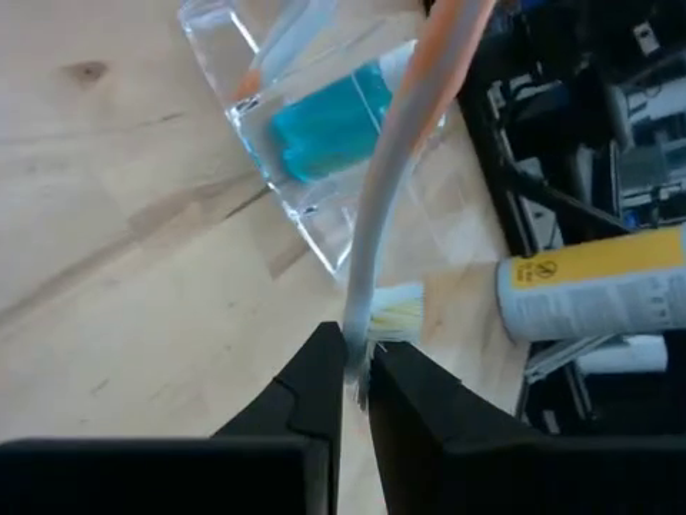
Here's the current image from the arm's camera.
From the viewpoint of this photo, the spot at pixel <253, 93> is 27 cm away.
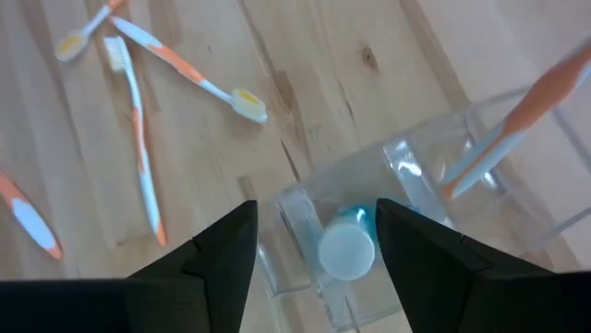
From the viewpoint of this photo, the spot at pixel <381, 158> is 21 cm away.
